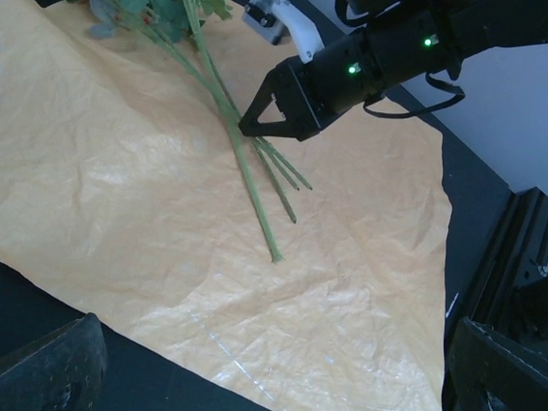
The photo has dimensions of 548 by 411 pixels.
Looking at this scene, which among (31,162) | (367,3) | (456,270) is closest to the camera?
(367,3)

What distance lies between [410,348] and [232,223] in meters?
0.216

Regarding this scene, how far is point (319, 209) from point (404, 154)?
20.7 centimetres

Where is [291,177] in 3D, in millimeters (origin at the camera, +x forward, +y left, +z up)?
(435, -20, 32)

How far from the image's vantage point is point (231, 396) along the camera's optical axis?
28.5cm

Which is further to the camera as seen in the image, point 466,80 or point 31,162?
point 466,80

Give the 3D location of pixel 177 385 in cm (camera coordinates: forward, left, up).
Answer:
(27.4, 7.1, -13.2)

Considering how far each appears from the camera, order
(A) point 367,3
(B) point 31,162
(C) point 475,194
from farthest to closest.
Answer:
(C) point 475,194, (B) point 31,162, (A) point 367,3

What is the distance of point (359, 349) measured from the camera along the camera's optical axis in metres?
0.350

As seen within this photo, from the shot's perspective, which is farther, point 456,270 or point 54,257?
point 456,270

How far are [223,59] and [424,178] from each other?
1.058 ft

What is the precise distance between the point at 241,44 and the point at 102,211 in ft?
1.094

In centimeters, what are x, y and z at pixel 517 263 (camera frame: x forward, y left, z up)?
(52.2, -34.1, -8.1)

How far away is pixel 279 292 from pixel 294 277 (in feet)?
0.078

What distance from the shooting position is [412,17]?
27.4 centimetres

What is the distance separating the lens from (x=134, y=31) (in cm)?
45.8

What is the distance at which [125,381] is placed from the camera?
262mm

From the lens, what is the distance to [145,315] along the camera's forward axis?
0.290 metres

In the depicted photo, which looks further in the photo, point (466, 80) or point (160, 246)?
point (466, 80)

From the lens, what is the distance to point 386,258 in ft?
1.402

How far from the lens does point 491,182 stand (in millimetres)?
632

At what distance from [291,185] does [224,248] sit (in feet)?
0.394

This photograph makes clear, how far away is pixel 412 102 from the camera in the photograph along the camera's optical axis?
0.666 metres
